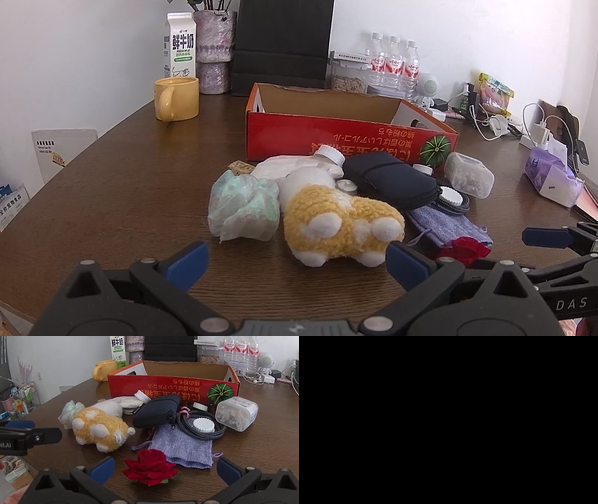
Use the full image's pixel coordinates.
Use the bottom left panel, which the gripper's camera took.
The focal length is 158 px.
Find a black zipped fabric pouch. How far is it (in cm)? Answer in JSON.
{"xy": [156, 411], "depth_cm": 24.8}
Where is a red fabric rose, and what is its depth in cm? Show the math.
Location: (150, 467)
Edge pixels: (128, 479), (166, 458)
Size in the image = sqrt((166 - 128)^2 + (479 - 458)^2) = 43 px
Physical size ≈ 4.9 cm
Depth = focal length * physical size / size in the image = 158 * 4.9 / 43 = 18.0 cm
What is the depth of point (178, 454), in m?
0.213
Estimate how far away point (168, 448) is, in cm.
22.6
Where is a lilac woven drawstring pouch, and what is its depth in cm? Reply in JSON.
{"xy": [183, 448], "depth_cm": 22.6}
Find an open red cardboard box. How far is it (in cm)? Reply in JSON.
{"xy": [174, 389], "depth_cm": 35.7}
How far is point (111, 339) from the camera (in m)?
0.693
